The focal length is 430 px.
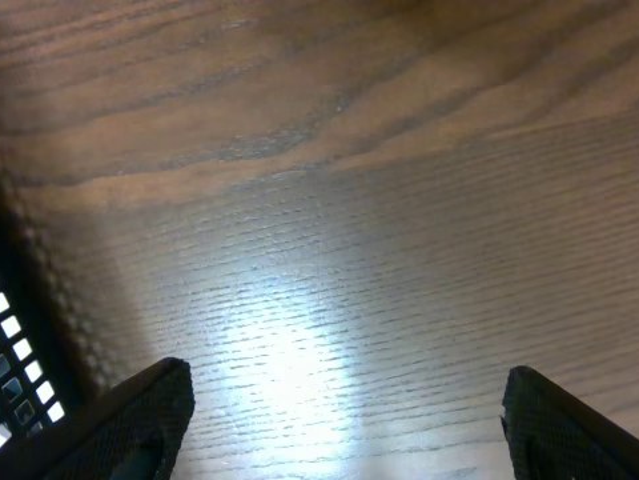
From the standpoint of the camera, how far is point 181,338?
233 mm

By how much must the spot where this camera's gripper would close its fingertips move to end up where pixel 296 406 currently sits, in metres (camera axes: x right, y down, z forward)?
(-0.018, 0.057, 0.144)

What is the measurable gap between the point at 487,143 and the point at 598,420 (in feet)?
0.491

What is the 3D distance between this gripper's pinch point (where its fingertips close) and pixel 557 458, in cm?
4.2

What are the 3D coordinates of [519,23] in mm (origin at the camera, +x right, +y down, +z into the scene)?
(86, -93, 179)

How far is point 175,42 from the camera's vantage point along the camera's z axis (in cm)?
19.3

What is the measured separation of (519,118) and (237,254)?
14.8cm

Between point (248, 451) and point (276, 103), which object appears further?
point (248, 451)

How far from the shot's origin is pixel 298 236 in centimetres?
21.3

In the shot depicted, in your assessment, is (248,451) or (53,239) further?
(248,451)

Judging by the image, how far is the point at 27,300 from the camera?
22.4cm

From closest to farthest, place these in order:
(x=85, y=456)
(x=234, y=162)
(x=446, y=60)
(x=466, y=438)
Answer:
(x=85, y=456) < (x=446, y=60) < (x=234, y=162) < (x=466, y=438)

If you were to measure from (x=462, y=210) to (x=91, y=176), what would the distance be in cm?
17.9

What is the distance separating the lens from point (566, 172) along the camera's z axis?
0.193 metres

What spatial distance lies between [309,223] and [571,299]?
13.7 cm

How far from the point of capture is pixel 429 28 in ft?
0.598

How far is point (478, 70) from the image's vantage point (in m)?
0.185

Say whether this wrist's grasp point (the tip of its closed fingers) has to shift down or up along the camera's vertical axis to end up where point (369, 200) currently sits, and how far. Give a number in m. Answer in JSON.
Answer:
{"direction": "up", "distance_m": 0.053}

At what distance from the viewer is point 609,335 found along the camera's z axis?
21.3 centimetres

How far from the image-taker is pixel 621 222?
197mm

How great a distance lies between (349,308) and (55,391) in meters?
0.154

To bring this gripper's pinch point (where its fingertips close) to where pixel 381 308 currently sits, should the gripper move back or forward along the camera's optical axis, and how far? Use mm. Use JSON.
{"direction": "forward", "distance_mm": 125}

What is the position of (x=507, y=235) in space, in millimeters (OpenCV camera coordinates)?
(91, -2, 204)

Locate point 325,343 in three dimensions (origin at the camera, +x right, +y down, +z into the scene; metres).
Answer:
(0.003, 0.054, 0.227)

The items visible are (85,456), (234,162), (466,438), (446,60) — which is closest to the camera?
(85,456)

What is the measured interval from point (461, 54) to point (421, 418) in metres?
0.186

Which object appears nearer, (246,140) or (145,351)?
(246,140)
